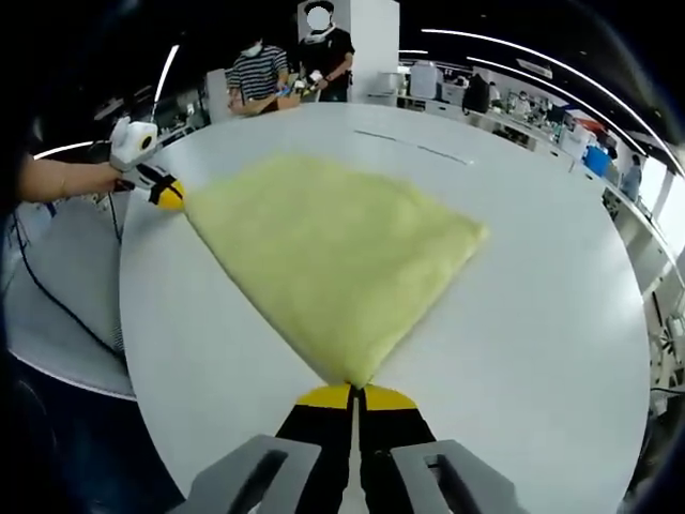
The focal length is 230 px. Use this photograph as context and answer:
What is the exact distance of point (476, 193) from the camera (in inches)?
10.52

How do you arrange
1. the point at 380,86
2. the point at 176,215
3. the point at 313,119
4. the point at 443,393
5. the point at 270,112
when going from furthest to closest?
the point at 380,86 > the point at 270,112 > the point at 313,119 > the point at 176,215 > the point at 443,393

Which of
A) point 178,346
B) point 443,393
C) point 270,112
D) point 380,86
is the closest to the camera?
point 443,393

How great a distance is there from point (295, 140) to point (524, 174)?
524 mm

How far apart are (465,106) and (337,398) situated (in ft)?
7.980

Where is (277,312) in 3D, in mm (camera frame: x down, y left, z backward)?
(24, 50, -147)

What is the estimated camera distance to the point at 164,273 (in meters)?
0.179

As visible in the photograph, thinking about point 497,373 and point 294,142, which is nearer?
point 497,373

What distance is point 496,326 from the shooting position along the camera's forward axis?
0.432 feet

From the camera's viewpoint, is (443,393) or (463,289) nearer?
(443,393)

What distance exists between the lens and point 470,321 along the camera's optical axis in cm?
13.6

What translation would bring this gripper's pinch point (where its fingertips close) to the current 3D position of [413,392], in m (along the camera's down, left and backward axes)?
(0.009, -0.023, 0.016)

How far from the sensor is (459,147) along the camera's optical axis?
42.1 cm

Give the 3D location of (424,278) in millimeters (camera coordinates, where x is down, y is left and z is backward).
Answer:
(1, -52, -158)

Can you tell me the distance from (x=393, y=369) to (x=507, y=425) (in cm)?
8.4

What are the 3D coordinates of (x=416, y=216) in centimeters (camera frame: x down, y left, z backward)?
(-5.9, -6.3, -20.8)

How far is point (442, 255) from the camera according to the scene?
6.80 inches

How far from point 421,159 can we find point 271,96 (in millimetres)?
1126

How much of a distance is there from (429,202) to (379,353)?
17.8 cm

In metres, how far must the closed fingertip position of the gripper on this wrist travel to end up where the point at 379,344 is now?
0.017

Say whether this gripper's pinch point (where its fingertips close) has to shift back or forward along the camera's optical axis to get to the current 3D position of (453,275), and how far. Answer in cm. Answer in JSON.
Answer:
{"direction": "forward", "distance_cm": 3.5}

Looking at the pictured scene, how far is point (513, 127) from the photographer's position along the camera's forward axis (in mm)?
1376

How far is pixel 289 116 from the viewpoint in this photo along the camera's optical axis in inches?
28.81

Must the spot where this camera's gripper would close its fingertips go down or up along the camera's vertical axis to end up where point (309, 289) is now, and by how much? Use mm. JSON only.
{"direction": "up", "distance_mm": 47}

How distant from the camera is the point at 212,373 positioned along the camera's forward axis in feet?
0.393

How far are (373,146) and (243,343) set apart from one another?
41.0 cm
